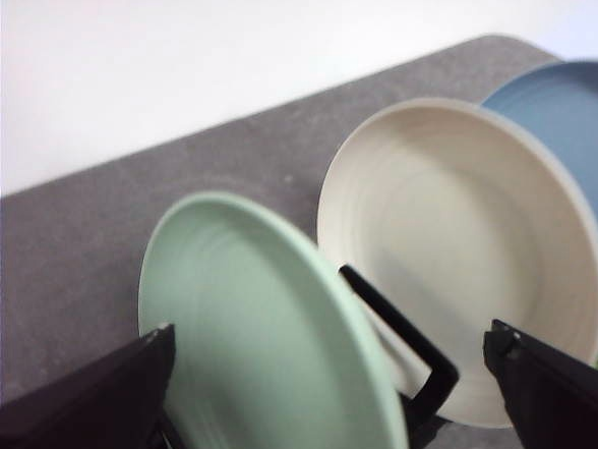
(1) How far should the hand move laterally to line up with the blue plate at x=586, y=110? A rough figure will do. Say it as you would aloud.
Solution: Right by twenty centimetres
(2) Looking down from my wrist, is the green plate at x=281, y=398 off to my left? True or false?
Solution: True
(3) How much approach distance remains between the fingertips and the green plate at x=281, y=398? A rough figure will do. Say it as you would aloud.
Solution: Eight centimetres
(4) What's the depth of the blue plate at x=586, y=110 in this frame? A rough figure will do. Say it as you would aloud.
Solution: Thirty-seven centimetres
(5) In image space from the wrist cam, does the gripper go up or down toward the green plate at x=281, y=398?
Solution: Down
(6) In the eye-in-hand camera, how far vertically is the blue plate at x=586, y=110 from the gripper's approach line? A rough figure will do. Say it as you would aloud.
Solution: Up by four centimetres
